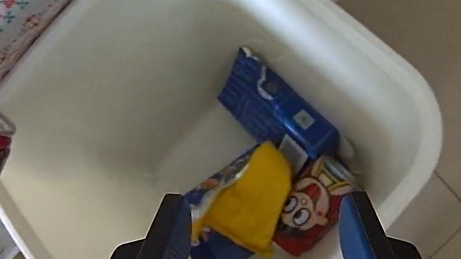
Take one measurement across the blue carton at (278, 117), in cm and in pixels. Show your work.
Real span: about 11.7 cm
Endpoints: (229, 72), (320, 156)
Span in pixels = sqrt((320 - 229)^2 + (156 - 72)^2) = 124 px
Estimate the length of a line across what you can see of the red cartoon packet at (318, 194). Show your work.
Real span: about 9.5 cm
Endpoints: (278, 249), (341, 163)
Span in pixels = sqrt((341 - 278)^2 + (249 - 163)^2) = 107 px
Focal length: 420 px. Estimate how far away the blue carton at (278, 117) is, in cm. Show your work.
Depth = focal length * real span / span in pixels = 420 * 11.7 / 124 = 39.6 cm
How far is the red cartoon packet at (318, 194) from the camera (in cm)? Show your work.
Depth = focal length * real span / span in pixels = 420 * 9.5 / 107 = 37.3 cm
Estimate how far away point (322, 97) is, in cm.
34.5
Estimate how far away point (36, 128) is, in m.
0.27
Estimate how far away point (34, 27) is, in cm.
22.8
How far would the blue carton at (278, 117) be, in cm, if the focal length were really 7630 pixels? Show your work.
Depth = focal length * real span / span in pixels = 7630 * 11.7 / 124 = 719.9 cm
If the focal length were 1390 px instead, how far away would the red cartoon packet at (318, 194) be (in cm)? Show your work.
Depth = focal length * real span / span in pixels = 1390 * 9.5 / 107 = 123.4 cm
